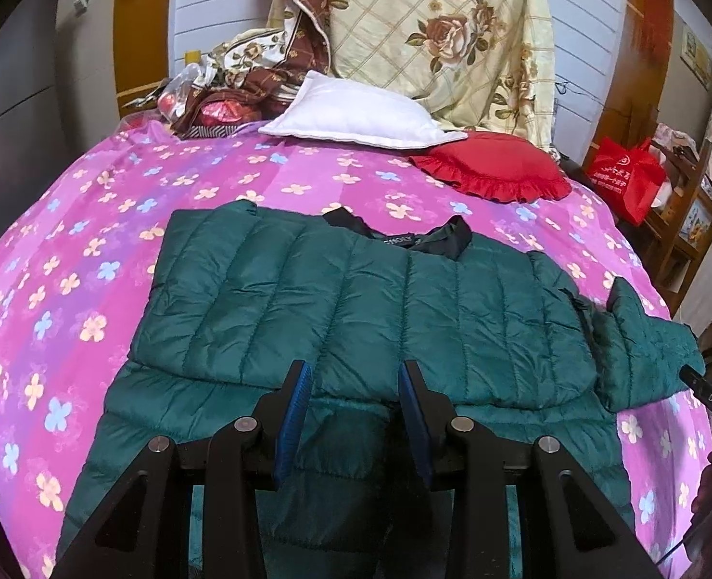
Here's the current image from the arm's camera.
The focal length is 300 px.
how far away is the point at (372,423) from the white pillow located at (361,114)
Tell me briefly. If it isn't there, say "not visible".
60.0cm or so.

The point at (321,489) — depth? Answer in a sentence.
I'd estimate 14.5cm.

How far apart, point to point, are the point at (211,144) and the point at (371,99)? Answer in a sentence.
I'd say 38.6cm.

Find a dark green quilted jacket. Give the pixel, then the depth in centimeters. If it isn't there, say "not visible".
(356,316), 20.7cm

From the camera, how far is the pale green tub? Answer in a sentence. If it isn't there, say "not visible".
not visible

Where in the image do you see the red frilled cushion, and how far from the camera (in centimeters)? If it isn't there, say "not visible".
(495,164), 49.9cm

